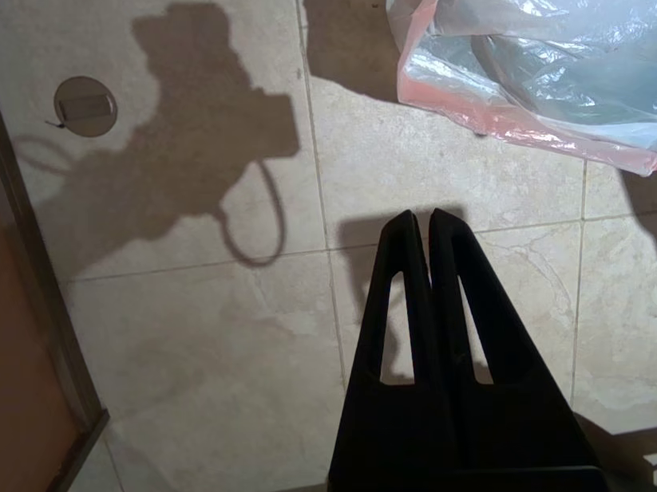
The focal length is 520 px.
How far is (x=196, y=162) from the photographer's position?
22.32 inches

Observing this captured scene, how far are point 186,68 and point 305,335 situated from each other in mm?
325

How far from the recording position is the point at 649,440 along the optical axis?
0.705 meters

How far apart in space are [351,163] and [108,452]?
0.484 metres

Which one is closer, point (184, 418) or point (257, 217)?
point (257, 217)

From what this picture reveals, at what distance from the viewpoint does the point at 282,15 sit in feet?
1.705

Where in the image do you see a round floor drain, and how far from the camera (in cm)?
(84, 106), 54.7 cm

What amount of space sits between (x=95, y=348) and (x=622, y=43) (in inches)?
24.29

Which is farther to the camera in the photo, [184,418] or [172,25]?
[184,418]

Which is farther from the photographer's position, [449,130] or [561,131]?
[449,130]

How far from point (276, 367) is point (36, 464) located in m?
0.262

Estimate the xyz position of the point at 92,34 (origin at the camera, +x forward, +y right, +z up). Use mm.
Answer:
(525, -227, 204)

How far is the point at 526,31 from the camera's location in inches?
9.54

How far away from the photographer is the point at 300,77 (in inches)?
21.22

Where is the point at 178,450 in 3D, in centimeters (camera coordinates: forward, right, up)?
(68.9, -19.3, -26.5)

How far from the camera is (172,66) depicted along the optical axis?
0.535 meters

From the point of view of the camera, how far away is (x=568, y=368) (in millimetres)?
661

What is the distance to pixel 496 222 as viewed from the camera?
592mm
